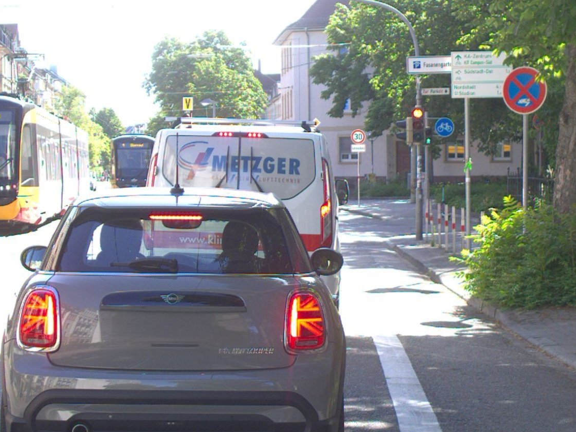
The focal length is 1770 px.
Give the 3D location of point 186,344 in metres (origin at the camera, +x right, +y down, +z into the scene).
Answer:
(-0.48, 0.60, 8.34)

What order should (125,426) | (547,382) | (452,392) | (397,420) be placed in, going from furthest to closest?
(547,382) > (452,392) > (397,420) > (125,426)

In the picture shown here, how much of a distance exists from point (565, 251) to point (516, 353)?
14.8ft

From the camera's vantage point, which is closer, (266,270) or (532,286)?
(266,270)

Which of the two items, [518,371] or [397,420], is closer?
[397,420]

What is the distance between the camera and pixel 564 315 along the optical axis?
19656 mm

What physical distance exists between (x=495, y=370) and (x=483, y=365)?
0.56 meters

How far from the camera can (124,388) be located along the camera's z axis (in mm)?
8212

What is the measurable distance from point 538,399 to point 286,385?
16.0 ft

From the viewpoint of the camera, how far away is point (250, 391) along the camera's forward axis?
325 inches

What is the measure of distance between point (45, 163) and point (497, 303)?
81.6 ft

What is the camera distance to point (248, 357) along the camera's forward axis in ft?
27.3

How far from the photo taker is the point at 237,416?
828 centimetres

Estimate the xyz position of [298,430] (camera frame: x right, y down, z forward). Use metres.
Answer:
(0.05, 0.99, 8.23)

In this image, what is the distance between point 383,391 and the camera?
506 inches

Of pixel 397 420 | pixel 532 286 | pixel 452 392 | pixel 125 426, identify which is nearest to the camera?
pixel 125 426

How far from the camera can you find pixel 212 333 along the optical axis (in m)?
8.33

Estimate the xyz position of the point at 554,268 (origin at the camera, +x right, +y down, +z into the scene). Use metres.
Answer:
(3.05, 0.60, 20.40)

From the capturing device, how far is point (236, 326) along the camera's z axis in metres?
8.34

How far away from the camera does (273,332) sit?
8356mm

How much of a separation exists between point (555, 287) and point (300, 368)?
12142mm

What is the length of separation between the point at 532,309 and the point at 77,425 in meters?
12.3

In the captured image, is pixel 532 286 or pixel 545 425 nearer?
pixel 545 425
